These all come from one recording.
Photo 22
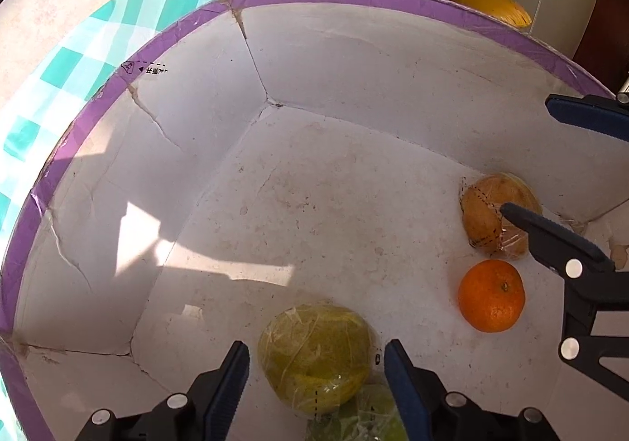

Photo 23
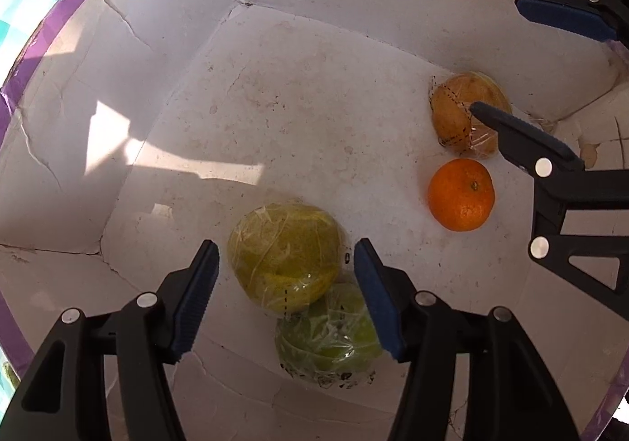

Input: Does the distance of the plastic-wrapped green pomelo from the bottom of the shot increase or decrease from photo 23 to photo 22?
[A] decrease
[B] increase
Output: [A]
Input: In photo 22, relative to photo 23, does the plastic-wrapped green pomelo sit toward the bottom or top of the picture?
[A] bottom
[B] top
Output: [A]
